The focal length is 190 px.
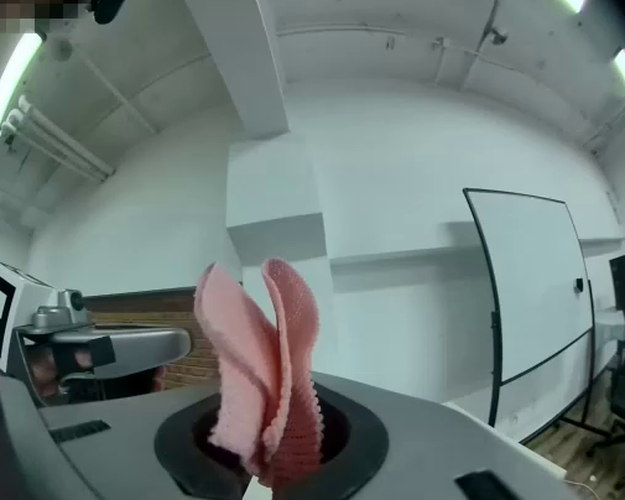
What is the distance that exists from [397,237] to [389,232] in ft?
0.155

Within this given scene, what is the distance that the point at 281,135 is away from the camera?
91.0 cm

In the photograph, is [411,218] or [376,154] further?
[376,154]

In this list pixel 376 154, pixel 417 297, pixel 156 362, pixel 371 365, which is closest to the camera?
pixel 156 362

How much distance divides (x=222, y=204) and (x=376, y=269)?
0.949 metres

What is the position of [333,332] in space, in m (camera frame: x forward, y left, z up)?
(0.727, -0.093, -0.336)

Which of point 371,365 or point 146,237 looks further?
point 146,237

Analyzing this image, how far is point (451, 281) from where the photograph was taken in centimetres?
94.9

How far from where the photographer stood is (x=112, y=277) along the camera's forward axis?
916mm

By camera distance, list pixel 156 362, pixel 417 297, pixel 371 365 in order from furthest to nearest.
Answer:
pixel 417 297
pixel 371 365
pixel 156 362

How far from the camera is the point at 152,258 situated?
3.091 feet

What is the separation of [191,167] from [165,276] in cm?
81.3

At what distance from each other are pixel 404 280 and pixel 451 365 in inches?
21.58

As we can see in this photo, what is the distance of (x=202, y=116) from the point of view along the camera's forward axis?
1391 mm

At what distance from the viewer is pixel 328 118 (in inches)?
47.29

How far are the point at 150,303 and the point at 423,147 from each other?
210.4 centimetres

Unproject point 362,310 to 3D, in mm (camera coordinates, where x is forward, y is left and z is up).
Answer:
(925, -259, -302)

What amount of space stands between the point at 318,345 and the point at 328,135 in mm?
1205

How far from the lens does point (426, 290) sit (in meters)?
0.941

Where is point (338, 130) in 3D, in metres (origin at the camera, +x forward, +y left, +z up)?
(1.149, -0.183, 0.780)

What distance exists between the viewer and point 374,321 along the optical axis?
35.58 inches

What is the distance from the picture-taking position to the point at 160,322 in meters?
0.943
